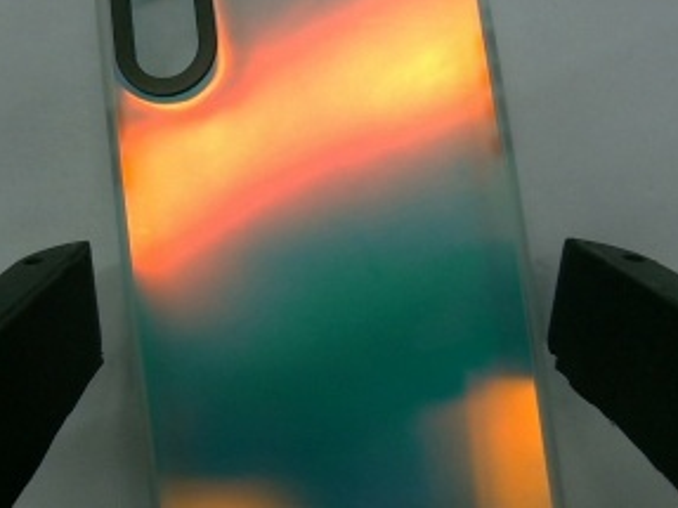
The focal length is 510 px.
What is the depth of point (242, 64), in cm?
10.6
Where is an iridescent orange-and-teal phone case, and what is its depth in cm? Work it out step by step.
Location: (322, 230)
Edges: (130, 246), (515, 205)
Span in pixels = √((515 - 130)² + (246 - 205)²) = 387 px
Actual span ≈ 7.9 cm
Distance = focal length · actual span / span in pixels = 510 · 7.9 / 387 = 10.4 cm
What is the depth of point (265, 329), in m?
0.104
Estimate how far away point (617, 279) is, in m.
0.072
